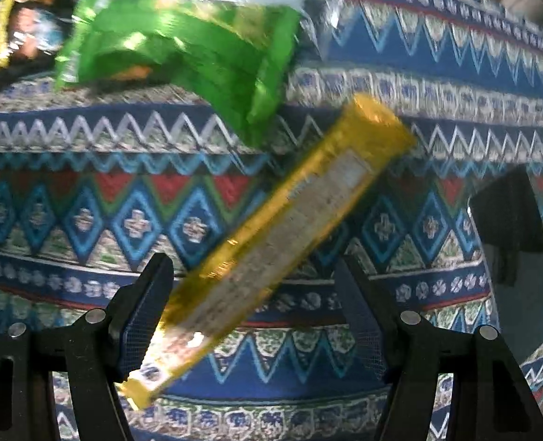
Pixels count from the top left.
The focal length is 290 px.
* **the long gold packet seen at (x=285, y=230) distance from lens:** 12.9 centimetres
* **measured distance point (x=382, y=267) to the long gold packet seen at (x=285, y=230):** 7.4 centimetres
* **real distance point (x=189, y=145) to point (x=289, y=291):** 10.0 centimetres
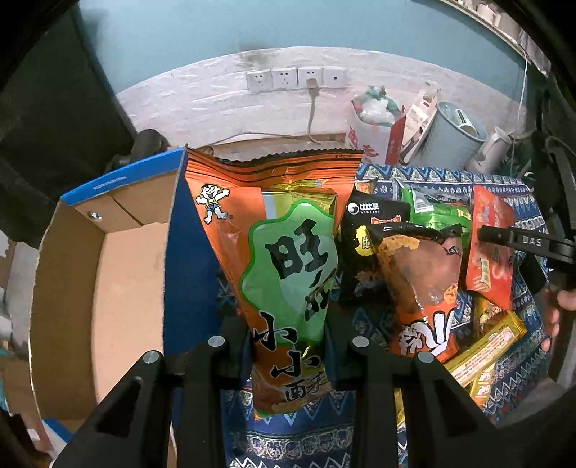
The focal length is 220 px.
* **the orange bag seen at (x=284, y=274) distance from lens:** 8.0 centimetres
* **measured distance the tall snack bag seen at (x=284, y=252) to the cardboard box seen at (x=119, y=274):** 29.1 centimetres
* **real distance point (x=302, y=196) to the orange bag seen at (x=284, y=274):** 3.1 centimetres
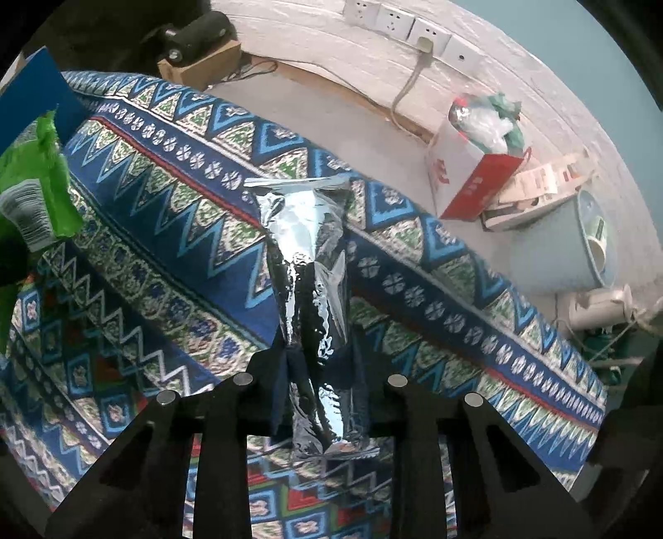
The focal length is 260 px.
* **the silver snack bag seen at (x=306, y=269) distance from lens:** 10.1 centimetres
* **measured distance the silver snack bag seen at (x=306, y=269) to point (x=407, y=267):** 5.5 centimetres
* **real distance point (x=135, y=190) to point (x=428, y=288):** 18.4 centimetres
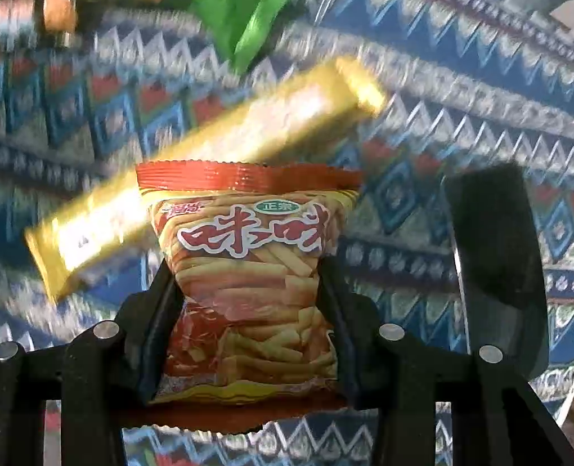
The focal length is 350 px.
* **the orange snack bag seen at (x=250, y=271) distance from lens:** 9.8 centimetres
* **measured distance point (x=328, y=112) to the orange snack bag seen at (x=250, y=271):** 11.1 centimetres
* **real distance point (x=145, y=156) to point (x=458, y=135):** 20.8 centimetres
